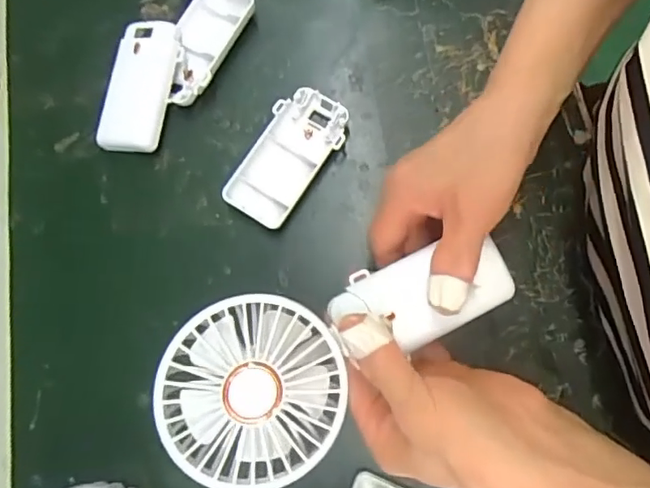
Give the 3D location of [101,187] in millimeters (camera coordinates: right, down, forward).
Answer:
(-149, -39, 374)

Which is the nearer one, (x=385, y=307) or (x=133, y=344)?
(x=385, y=307)

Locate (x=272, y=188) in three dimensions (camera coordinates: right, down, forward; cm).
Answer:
(-3.3, -3.7, 35.3)

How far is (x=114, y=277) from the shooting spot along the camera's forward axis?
362 mm

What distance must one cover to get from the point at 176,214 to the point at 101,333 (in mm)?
86

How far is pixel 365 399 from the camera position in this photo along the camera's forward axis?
0.899ft

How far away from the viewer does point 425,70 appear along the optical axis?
36.8 centimetres

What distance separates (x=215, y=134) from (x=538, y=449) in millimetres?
275

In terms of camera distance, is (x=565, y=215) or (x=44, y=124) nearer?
(x=565, y=215)

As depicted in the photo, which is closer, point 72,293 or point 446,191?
point 446,191

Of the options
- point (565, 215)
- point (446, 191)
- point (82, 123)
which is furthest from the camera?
point (82, 123)

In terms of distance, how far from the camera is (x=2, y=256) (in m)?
0.372

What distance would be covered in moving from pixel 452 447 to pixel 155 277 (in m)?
0.215

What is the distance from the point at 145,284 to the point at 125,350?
4.2 cm

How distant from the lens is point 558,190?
34.5 cm

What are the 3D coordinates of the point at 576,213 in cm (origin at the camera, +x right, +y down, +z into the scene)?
(16.6, -2.0, 34.2)

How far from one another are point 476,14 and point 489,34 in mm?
18

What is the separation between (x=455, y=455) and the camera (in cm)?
23.5

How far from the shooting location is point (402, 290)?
0.889ft

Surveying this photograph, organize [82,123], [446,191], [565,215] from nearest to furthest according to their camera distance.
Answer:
[446,191], [565,215], [82,123]

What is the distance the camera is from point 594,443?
9.74 inches

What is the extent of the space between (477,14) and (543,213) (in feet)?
0.510

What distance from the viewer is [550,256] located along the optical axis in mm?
338
